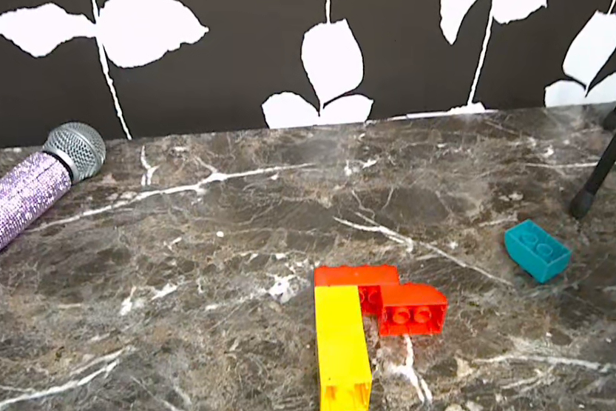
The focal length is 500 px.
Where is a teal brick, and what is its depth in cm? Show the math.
Position in the image: (535, 251)
Edges: (509, 229), (562, 272)
Size in the image = √((562 - 509)² + (272 - 229)²) = 68 px
Physical size ≈ 5.6 cm
Distance = focal length · physical size / size in the image = 500 · 5.6 / 68 = 41.2 cm
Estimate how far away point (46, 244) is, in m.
0.42
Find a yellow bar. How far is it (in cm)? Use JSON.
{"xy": [340, 352], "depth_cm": 31.8}
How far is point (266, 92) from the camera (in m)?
0.59
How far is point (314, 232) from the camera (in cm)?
45.2
